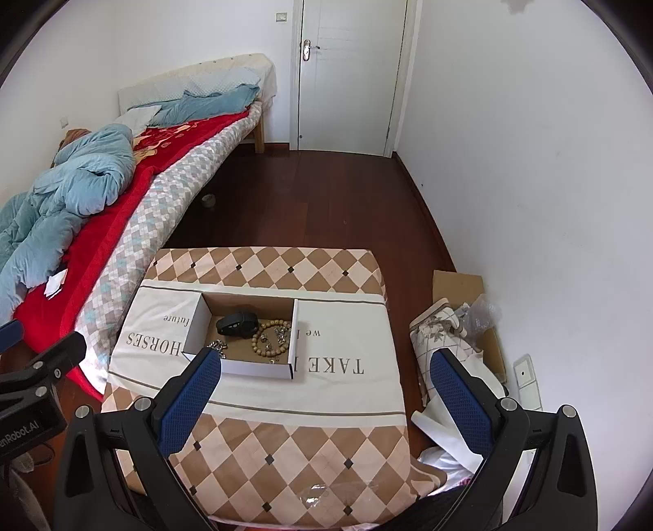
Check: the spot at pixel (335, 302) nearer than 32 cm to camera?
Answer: no
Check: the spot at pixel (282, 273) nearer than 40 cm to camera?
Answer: no
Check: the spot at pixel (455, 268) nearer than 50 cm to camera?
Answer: no
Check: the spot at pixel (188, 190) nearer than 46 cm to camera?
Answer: no
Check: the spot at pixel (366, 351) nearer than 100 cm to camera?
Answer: yes
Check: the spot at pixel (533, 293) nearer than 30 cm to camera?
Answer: no
